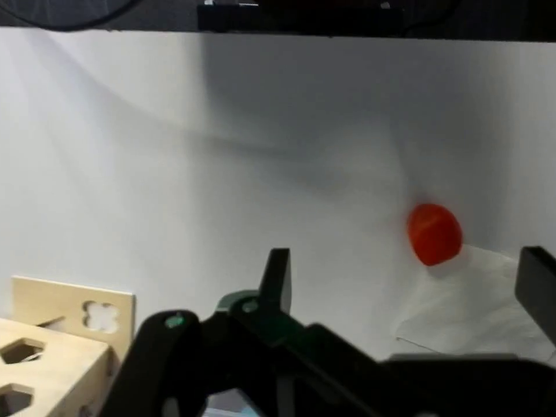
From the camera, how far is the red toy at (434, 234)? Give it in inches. About 15.7 inches.
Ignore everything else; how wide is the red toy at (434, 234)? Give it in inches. 1.9 inches wide.
